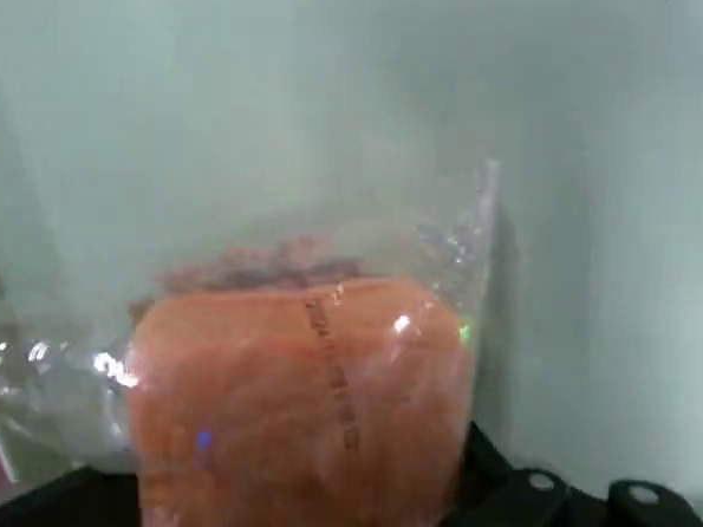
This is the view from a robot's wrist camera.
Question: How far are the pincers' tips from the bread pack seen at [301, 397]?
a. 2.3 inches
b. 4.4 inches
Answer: a. 2.3 inches

